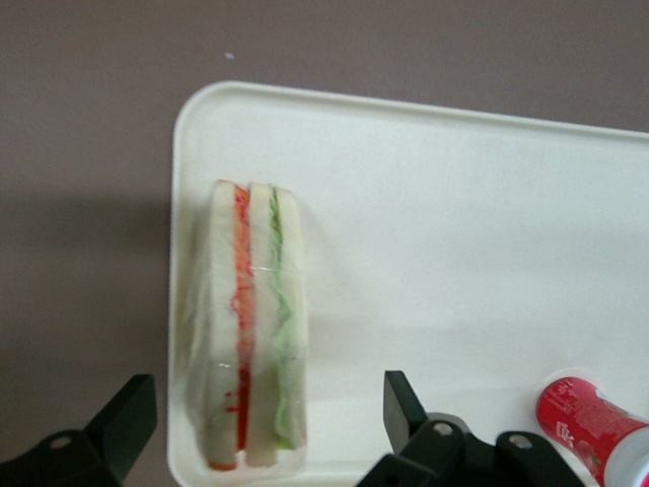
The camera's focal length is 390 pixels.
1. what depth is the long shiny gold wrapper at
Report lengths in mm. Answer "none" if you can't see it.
none
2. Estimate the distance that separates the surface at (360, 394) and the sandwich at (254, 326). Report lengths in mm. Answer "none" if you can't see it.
approximately 133 mm
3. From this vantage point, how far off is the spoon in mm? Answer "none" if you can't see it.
none
